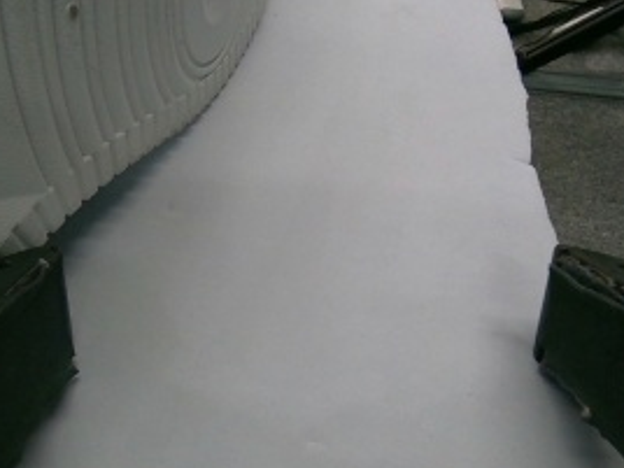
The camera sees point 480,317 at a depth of 11cm.
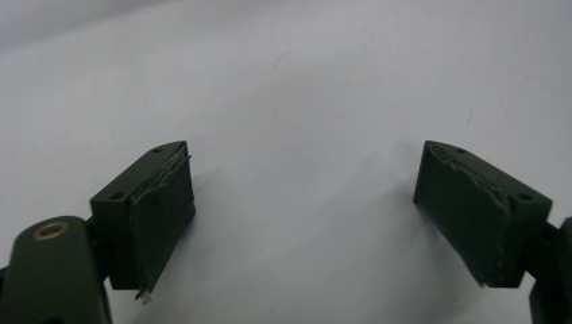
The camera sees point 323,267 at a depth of 10cm.
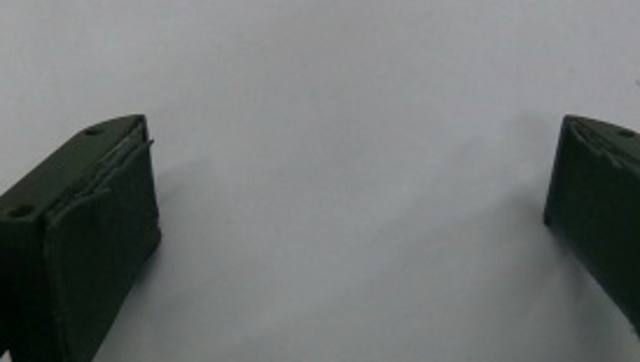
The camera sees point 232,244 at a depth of 10cm.
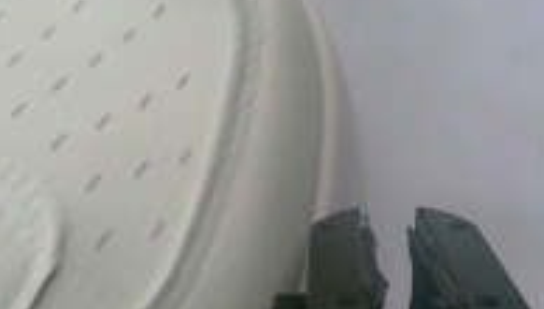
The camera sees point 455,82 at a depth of 16cm.
